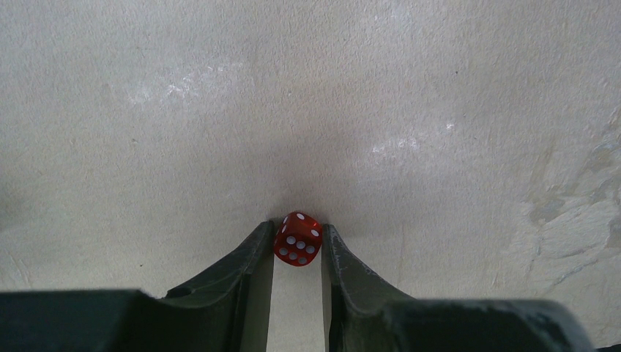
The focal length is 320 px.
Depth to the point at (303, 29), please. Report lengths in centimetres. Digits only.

11.7

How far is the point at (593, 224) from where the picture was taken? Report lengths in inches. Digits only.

5.9

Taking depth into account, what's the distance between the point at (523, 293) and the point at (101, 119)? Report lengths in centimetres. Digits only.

22.3

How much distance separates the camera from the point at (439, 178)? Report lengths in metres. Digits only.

0.141

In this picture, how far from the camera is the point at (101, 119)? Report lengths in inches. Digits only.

5.2

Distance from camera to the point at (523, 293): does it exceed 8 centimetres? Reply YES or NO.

YES.

